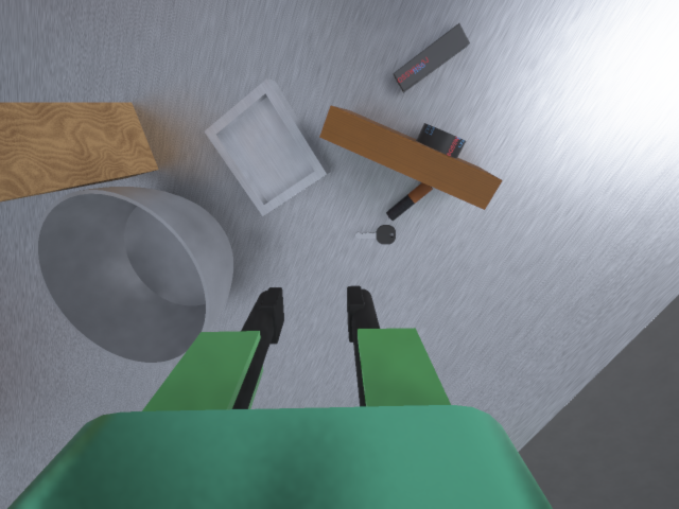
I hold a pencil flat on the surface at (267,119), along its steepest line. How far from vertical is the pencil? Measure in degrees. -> 90 degrees
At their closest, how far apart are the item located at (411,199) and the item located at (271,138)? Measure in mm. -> 62 mm
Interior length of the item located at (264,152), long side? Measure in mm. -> 73 mm
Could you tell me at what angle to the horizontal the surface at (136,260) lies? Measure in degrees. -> 1 degree
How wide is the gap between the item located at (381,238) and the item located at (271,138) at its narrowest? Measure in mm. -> 60 mm
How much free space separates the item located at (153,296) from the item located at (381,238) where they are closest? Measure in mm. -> 124 mm
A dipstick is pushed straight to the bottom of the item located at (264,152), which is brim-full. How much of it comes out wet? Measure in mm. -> 10 mm
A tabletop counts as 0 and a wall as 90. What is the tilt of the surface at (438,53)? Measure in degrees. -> 0 degrees
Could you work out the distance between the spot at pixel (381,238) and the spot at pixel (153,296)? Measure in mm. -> 270 mm
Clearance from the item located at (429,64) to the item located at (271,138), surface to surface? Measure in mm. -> 85 mm
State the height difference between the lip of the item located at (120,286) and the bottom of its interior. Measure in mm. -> 77 mm
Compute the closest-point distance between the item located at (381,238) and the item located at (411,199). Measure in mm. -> 7 mm
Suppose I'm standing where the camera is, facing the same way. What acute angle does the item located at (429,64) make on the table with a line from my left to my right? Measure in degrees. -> 34 degrees
